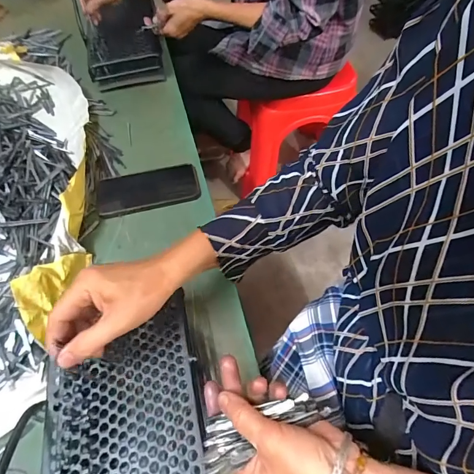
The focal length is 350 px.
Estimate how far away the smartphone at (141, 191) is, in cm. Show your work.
Edge pixels: (95, 202), (198, 180)
Physical size across the line of sight ≈ 17.6 cm
Size in pixels = √((198 - 95)² + (202 - 180)²) = 105 px
Depth = focal length × physical size / size in pixels = 350 × 17.6 / 105 = 58.7 cm
